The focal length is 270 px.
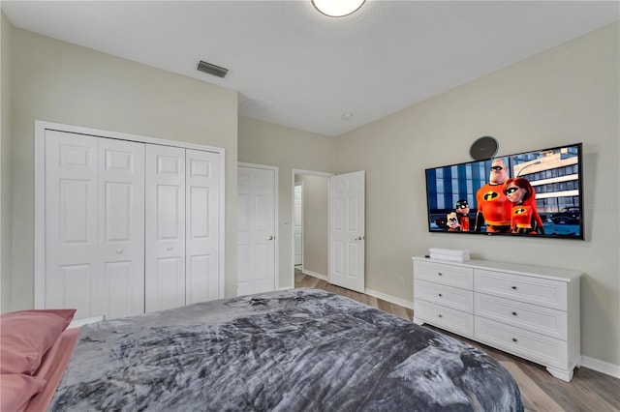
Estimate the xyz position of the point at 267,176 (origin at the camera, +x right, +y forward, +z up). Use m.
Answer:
(-0.69, 4.32, 0.48)

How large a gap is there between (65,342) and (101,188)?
1.54 meters

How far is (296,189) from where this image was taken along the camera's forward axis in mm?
7086

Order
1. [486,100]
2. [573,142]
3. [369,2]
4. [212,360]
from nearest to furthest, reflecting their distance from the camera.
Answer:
[212,360], [369,2], [573,142], [486,100]

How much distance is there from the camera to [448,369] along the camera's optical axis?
3.56ft

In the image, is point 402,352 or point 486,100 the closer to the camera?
point 402,352

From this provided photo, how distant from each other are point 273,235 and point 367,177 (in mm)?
1811

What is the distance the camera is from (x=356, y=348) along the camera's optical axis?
4.02 ft

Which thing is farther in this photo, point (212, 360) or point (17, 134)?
point (17, 134)

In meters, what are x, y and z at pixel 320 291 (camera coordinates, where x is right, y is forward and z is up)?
(0.08, 2.14, -0.69)

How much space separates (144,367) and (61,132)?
7.76 feet

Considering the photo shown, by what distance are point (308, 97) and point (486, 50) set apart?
1919 mm

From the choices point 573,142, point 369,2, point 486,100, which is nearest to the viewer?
point 369,2

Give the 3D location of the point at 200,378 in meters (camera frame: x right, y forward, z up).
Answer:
(-0.41, 0.99, -0.65)

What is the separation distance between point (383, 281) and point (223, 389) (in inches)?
136

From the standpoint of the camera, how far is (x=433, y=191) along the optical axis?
330 centimetres

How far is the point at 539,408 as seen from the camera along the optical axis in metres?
1.77

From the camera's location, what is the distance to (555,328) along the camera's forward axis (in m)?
2.09

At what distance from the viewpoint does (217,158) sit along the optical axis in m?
3.11

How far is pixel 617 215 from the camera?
2.08 m

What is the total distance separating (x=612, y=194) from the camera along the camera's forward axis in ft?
6.91

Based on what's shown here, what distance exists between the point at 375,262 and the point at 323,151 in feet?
7.29

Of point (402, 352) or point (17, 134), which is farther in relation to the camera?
point (17, 134)
